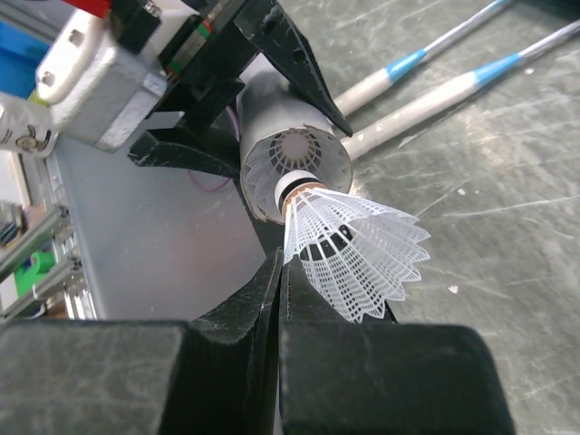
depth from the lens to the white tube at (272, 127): 0.198 m.
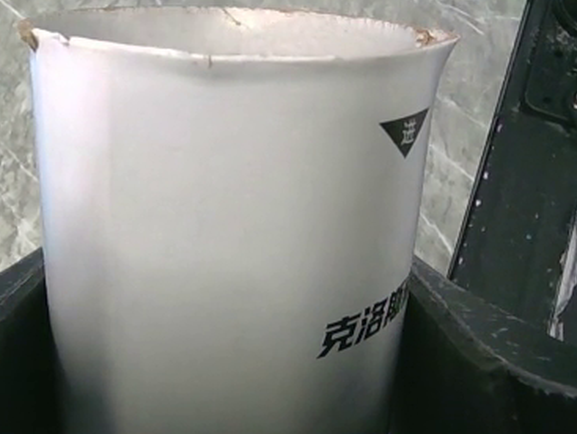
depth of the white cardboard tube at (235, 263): 0.076 m.
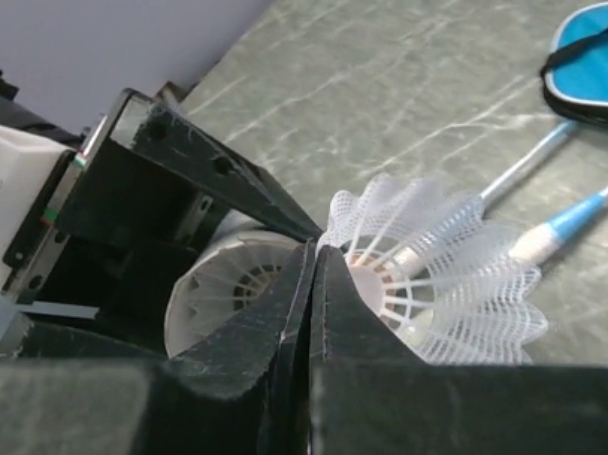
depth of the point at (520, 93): 0.512 m.
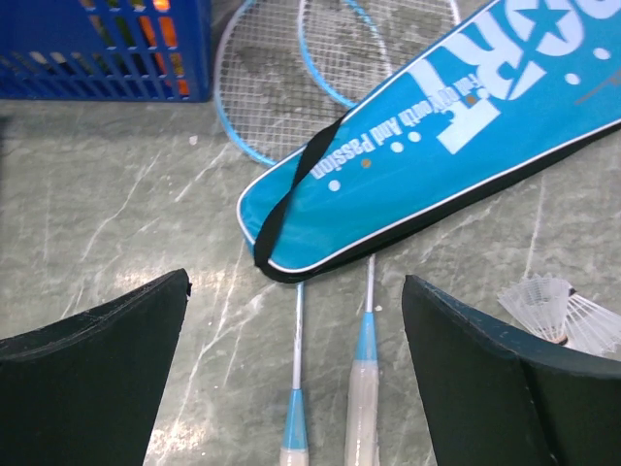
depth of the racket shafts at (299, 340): 0.358 m.
